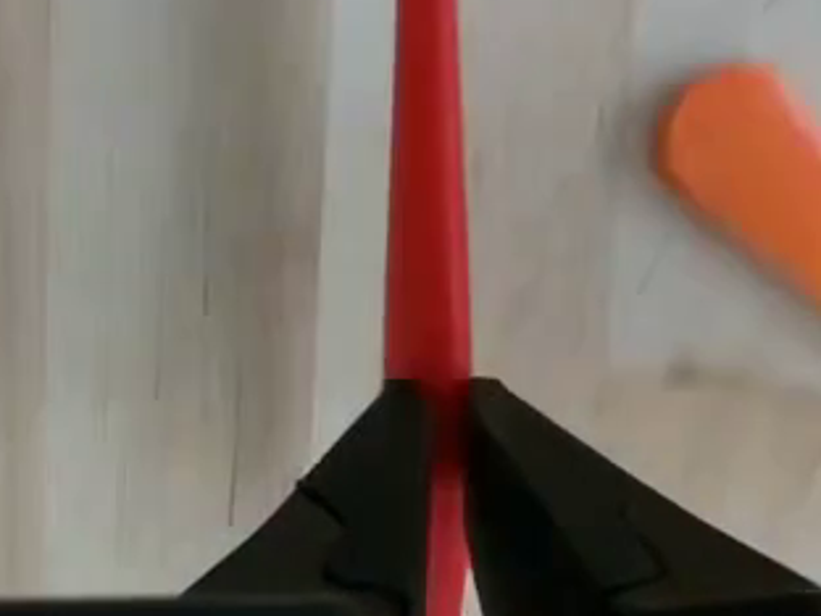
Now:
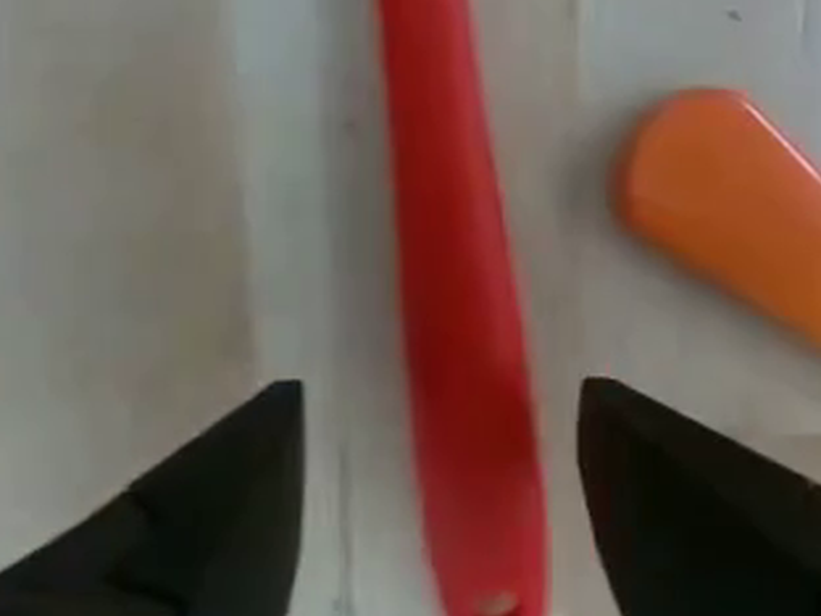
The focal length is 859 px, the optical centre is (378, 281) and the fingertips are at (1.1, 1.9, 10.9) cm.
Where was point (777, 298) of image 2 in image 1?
[787, 259]
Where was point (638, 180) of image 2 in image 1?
[675, 138]
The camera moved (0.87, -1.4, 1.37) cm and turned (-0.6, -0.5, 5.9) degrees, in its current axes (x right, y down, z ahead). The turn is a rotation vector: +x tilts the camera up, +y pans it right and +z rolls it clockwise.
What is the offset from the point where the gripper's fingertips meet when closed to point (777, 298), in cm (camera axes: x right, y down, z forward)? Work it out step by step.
Same point in image 1: (787, 259)
Lens distortion: small
Corrected for the turn = (787, 259) rotated by (0.6, 0.5, -5.9) degrees = (792, 207)
Parallax in y = 207 − 298 = -91 px
Pixels from centre = 207 − 281 = -74 px
Depth = (focal length × move down − pixels from centre × move ahead) / parallax = (859 × (-1.4) − (-74) × 1.37) / (-91) = (-1202.6 − (-101.38)) / (-91) = -1101.22 / (-91) = 12.1 cm
Right of the camera = (x − centre x) × depth / focal length = (777 − 378) × 12.1 / 859 = 5.6 cm
Down from the camera = (y − centre y) × depth / focal length = (298 − 281) × 12.1 / 859 = 0.2 cm
Offset = (right, down, depth) − fingertips = (5.6, 0.2, 12.1) − (1.1, 1.9, 10.9) = (4.5, -1.7, 1.2) cm
If I closed now, would that point be between the fingertips? no
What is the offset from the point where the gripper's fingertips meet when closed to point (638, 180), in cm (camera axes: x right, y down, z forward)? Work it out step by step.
Same point in image 1: (675, 138)
Lens distortion: small
Corrected for the turn = (675, 138) rotated by (0.6, 0.5, -5.9) degrees = (667, 98)
Parallax in y = 98 − 180 = -82 px
Pixels from centre = 98 − 281 = -183 px
Depth = (focal length × move down − pixels from centre × move ahead) / parallax = (859 × (-1.4) − (-183) × 1.37) / (-82) = (-1202.6 − (-250.71)) / (-82) = -951.89 / (-82) = 11.6 cm
Right of the camera = (x − centre x) × depth / focal length = (638 − 378) × 11.6 / 859 = 3.5 cm
Down from the camera = (y − centre y) × depth / focal length = (180 − 281) × 11.6 / 859 = -1.4 cm
Offset = (right, down, depth) − fingertips = (3.5, -1.4, 11.6) − (1.1, 1.9, 10.9) = (2.4, -3.3, 0.7) cm
If I closed now, would that point be between the fingertips? no
